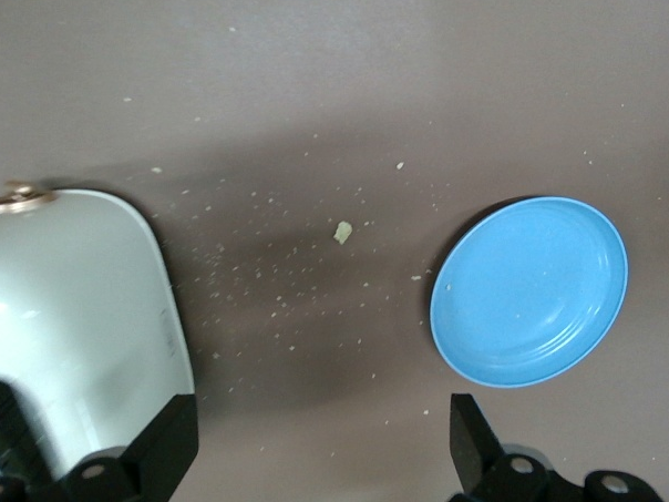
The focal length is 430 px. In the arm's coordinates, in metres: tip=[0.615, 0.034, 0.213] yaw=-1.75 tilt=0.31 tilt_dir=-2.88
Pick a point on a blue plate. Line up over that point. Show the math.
Blue plate: pixel (529, 288)
Spot straight below the gripper: (304, 222)
Offset right in the picture ~ 0.216 m
Offset up in the picture ~ -0.082 m
Picture right, in the arm's axes = (cos(yaw), sin(yaw)) = (cos(-1.75), sin(-1.75)) = (-0.178, -0.984)
Picture up, in the arm's axes = (-sin(yaw), cos(yaw)) = (0.984, -0.178)
Move = offset right * picture right + offset up * picture up = 0.216 * (-0.178, -0.984) + (-0.082) * (0.984, -0.178) = (-0.119, -0.198) m
Goal = tip + move = (0.615, 0.034) + (-0.119, -0.198) = (0.496, -0.164) m
Length of the move = sqrt((-0.119)**2 + (-0.198)**2) = 0.231 m
Lined up before the move (within 0.02 m)? 0.231 >= 0.02, so no
